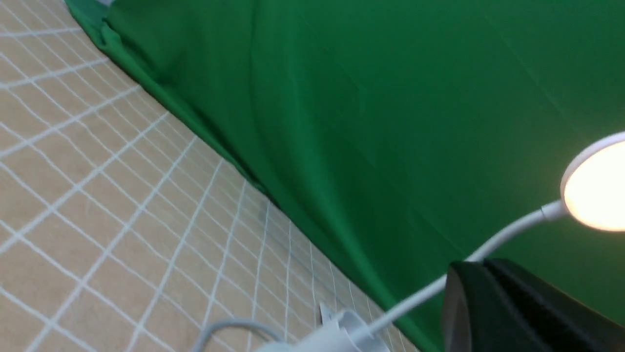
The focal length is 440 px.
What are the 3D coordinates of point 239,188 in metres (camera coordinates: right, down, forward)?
(-0.107, 0.011, 0.634)

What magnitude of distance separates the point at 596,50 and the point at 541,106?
0.095m

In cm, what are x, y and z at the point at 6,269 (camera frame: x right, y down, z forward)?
(-17.8, 5.1, 25.6)

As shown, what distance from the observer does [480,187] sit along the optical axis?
0.654 meters

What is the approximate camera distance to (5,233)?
27.2 cm

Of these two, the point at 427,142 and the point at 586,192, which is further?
the point at 427,142

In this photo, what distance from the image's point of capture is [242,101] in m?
0.659

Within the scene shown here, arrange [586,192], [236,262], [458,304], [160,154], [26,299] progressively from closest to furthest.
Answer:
1. [458,304]
2. [26,299]
3. [586,192]
4. [236,262]
5. [160,154]

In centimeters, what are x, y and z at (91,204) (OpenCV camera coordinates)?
(-17.9, 1.9, 35.6)

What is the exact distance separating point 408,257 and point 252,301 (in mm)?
334

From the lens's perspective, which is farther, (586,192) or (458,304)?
(586,192)

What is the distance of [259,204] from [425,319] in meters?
0.332

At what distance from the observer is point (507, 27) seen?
58.6 centimetres

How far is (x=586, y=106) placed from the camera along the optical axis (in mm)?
600

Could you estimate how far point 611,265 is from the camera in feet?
2.090

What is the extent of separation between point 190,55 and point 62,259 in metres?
0.412

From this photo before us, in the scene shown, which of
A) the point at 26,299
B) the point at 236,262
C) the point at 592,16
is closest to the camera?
the point at 26,299

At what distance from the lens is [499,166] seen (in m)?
0.641

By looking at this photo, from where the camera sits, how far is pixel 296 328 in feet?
1.585

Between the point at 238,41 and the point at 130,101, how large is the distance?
7.01 inches

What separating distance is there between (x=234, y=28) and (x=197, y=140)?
0.167m

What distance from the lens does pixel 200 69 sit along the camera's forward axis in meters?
0.642
